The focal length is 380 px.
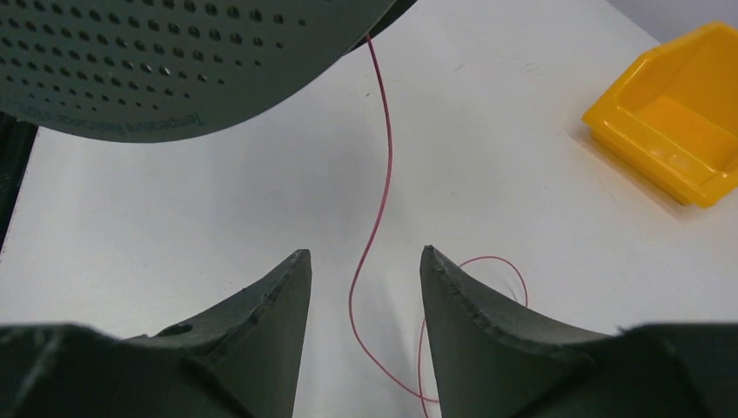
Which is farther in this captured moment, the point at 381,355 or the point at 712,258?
the point at 712,258

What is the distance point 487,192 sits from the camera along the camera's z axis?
303 millimetres

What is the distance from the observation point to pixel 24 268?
22.7 centimetres

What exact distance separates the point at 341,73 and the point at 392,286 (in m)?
0.232

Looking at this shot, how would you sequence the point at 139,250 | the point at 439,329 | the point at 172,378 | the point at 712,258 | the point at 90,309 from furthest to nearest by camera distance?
the point at 712,258
the point at 139,250
the point at 90,309
the point at 439,329
the point at 172,378

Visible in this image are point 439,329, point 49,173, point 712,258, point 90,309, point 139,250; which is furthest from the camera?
point 712,258

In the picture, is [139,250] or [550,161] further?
[550,161]

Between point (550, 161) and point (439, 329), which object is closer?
point (439, 329)

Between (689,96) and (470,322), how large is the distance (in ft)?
1.548

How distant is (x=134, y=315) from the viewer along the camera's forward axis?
21.7 cm

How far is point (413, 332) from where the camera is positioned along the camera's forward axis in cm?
23.0

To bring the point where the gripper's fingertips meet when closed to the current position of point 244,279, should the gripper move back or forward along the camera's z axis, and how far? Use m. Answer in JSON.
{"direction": "forward", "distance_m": 0.089}

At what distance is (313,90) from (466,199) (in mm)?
178

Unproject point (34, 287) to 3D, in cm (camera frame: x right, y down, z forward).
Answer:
(-19.9, 4.5, 22.0)

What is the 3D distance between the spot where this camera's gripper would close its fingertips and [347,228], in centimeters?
12.0

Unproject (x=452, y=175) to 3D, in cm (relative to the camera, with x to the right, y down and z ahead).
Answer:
(6.8, -3.0, 31.0)

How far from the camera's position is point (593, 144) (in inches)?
13.95

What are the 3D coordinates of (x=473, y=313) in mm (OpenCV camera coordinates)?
(23, 23, 84)

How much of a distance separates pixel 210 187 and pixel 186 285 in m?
0.078

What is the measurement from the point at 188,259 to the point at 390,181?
0.155 metres

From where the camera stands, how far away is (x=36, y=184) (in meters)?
0.263

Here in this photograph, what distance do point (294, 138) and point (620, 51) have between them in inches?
17.16

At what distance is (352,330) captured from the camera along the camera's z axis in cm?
22.7

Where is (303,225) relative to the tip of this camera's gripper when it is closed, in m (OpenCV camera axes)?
(-0.046, -0.008, 0.117)

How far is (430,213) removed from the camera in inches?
11.19

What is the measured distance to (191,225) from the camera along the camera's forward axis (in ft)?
0.841

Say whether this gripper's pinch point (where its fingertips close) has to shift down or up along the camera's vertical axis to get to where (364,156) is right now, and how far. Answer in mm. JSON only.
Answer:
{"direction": "up", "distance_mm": 64}
